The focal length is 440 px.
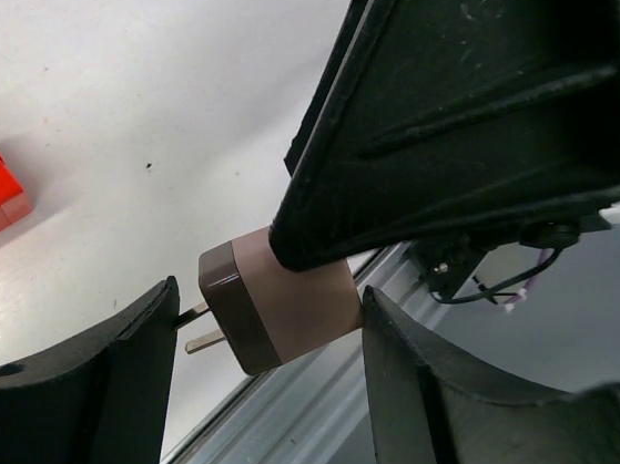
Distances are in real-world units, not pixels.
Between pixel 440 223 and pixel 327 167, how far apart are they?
28 mm

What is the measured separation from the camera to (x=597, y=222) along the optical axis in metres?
0.372

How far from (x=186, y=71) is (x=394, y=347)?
13.47 inches

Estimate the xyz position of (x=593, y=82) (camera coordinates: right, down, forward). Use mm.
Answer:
(49, -26, 77)

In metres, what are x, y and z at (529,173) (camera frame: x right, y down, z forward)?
(0.046, -0.012, 0.094)

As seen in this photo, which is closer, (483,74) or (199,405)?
(483,74)

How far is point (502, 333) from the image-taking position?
0.488 metres

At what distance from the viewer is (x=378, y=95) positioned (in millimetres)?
89

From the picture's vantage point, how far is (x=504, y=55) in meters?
0.084

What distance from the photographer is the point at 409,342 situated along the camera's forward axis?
9.5 centimetres

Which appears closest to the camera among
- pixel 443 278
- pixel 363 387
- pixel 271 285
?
pixel 271 285

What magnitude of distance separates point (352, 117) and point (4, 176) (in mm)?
238

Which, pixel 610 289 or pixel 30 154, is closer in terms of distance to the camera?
pixel 30 154

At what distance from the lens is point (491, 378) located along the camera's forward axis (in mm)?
75

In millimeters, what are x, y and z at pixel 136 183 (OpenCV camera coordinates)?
(-135, -38, 335)

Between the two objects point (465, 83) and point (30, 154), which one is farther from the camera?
point (30, 154)

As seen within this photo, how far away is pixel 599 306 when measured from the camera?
0.586 metres

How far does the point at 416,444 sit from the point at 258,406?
284mm

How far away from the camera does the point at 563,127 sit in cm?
9.0

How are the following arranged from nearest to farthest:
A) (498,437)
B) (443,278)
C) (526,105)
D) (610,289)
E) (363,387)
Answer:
(498,437) < (526,105) < (363,387) < (443,278) < (610,289)

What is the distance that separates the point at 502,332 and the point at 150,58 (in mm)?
453

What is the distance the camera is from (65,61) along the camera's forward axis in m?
0.327

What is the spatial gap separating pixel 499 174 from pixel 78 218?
0.300 m
